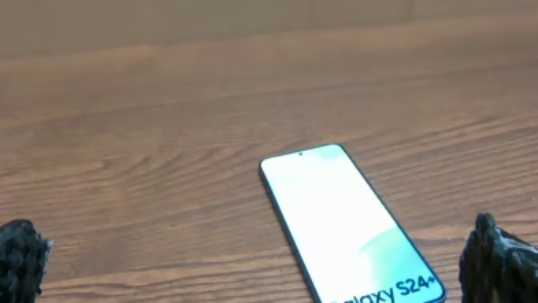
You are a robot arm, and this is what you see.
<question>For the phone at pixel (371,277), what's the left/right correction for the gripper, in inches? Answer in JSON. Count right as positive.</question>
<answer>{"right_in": 2.8}</answer>
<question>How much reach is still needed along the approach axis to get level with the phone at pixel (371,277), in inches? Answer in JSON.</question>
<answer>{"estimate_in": 4.8}</answer>
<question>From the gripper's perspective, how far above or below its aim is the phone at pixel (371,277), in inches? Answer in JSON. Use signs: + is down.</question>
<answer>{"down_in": 6.0}</answer>
